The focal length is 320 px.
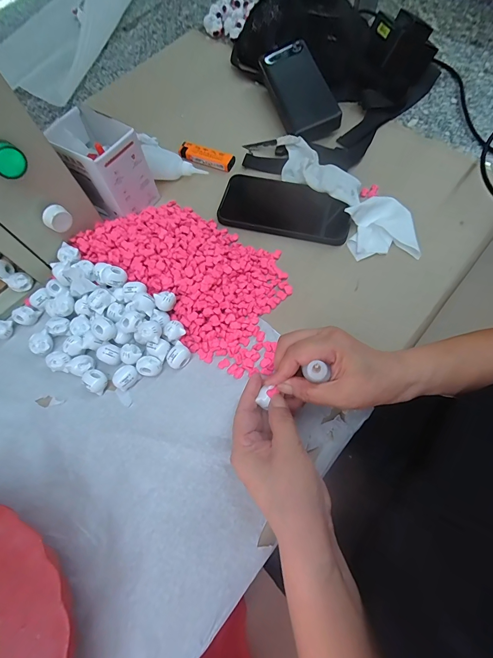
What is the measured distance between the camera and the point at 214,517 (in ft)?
0.935

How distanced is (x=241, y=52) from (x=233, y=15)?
0.360 ft

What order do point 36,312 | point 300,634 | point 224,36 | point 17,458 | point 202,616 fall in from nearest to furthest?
point 300,634 < point 202,616 < point 17,458 < point 36,312 < point 224,36

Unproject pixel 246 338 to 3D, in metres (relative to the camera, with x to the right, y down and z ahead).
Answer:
(0.000, 0.010, 0.348)

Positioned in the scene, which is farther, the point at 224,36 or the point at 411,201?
the point at 224,36

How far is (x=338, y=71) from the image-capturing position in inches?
18.54

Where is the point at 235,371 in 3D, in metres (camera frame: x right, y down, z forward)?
(-0.012, 0.044, 0.337)

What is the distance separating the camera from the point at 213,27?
58.0cm

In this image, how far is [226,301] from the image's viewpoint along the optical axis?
1.150 feet

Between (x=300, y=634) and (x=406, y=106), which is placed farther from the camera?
(x=406, y=106)

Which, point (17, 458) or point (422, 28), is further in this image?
point (422, 28)

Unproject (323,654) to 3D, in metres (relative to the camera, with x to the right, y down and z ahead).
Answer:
(0.052, 0.219, 0.217)

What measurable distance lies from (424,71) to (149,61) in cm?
45.0

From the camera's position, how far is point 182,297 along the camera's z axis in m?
0.353

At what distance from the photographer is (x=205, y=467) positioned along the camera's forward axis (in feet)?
0.996

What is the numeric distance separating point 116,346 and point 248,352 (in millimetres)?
142

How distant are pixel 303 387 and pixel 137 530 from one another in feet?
0.626

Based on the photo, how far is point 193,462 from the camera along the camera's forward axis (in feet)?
1.002

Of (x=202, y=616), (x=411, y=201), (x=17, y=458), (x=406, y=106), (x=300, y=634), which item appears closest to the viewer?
(x=300, y=634)

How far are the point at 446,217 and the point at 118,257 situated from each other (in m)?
0.399

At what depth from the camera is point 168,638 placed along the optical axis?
247 millimetres

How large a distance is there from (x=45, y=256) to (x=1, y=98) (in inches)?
5.98

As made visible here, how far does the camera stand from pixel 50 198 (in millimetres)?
337
